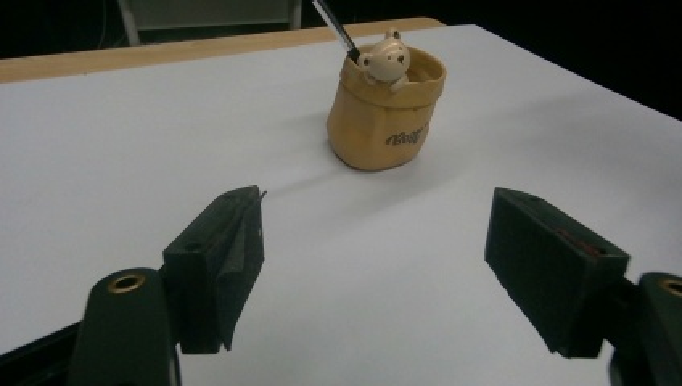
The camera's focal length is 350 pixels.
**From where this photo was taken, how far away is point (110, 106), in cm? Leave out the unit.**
30.1

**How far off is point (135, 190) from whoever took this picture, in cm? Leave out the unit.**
23.8

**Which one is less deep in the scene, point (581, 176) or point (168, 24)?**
point (581, 176)

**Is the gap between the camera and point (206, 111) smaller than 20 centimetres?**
No.

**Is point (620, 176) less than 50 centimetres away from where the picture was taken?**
Yes.

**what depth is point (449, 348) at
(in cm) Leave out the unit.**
19.0

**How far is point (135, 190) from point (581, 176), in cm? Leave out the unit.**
37.9

